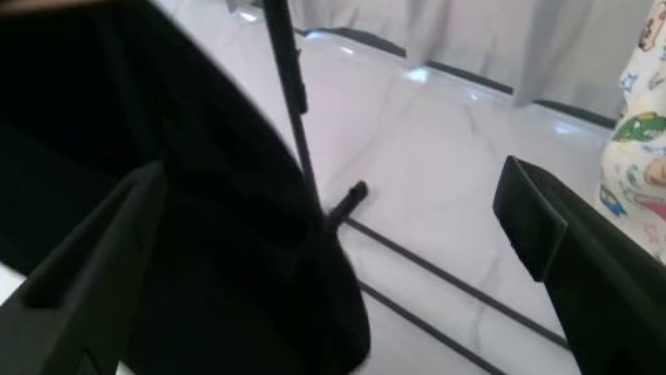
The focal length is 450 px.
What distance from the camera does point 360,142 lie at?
1491 mm

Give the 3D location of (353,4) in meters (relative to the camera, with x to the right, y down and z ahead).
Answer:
(0.080, -0.732, 1.784)

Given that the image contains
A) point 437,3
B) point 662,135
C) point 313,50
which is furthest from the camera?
point 313,50

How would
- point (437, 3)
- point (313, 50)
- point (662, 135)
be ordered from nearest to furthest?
point (662, 135) < point (437, 3) < point (313, 50)

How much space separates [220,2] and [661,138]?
82.41 inches

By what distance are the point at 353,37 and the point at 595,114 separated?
913 millimetres

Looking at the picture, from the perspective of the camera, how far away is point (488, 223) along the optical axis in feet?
4.078

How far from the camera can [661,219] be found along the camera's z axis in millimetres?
474

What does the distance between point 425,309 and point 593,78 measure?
86.4 centimetres

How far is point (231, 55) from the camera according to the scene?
187.6 centimetres

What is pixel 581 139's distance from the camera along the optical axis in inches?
54.65

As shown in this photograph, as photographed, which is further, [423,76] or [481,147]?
[423,76]

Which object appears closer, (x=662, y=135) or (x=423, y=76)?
(x=662, y=135)

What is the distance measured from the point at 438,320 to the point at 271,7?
0.799 metres

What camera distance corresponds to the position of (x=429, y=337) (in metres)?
1.065

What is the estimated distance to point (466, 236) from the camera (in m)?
1.228

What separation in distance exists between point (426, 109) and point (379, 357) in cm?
85.9

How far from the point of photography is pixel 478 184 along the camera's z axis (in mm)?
1328

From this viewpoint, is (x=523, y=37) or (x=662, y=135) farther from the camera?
(x=523, y=37)

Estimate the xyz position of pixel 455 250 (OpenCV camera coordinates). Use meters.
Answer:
(0.321, 0.167, 1.204)

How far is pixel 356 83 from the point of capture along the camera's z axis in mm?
1677

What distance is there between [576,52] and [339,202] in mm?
820

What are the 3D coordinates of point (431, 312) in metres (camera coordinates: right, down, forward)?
(0.238, 0.304, 1.104)
